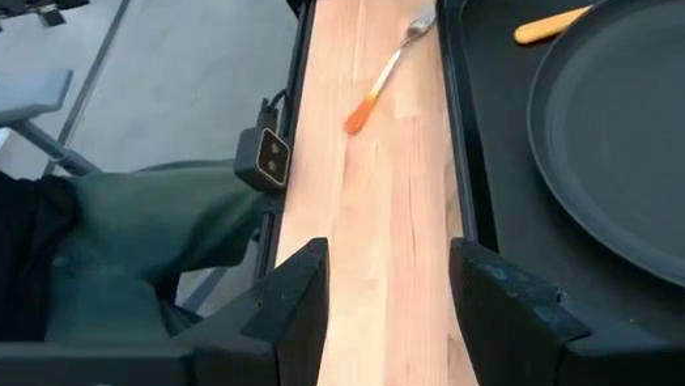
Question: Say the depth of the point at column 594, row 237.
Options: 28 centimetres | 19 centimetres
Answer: 28 centimetres

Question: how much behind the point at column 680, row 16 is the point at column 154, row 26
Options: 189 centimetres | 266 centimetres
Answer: 189 centimetres

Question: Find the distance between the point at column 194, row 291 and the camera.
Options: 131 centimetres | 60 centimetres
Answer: 131 centimetres

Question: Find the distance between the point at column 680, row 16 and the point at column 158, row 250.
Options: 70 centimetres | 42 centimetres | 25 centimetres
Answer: 70 centimetres

